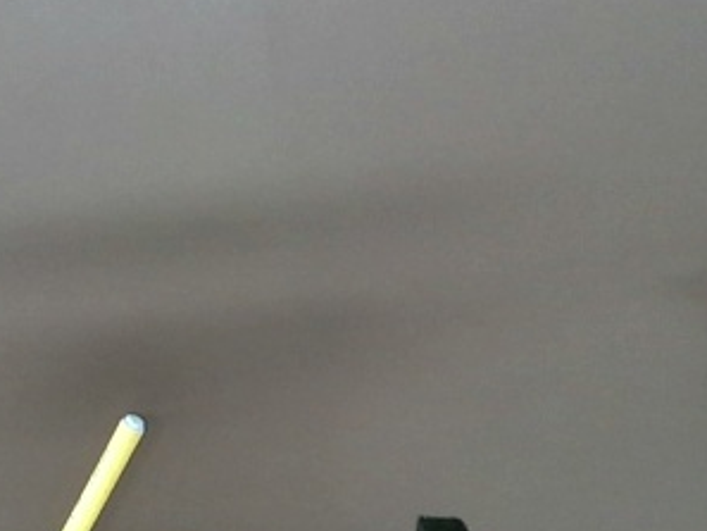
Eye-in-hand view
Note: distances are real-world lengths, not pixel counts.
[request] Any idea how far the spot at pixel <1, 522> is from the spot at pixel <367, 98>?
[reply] 352 millimetres
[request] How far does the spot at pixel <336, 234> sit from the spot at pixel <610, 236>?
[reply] 169 millimetres
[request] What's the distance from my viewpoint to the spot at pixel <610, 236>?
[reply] 599 millimetres
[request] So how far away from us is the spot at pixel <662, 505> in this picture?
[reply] 653 millimetres
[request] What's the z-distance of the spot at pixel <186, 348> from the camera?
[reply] 568 millimetres
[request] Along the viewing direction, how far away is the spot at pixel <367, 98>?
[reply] 550 millimetres
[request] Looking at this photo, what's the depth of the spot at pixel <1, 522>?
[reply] 574 millimetres
